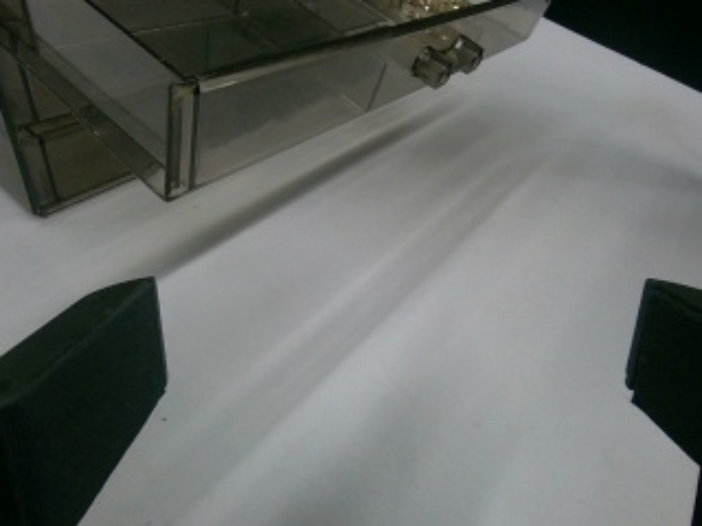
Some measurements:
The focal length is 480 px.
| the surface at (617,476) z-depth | 6.7 in |
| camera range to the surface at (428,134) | 11.7 in |
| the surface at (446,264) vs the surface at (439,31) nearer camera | The surface at (439,31) |
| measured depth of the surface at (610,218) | 11.2 in |
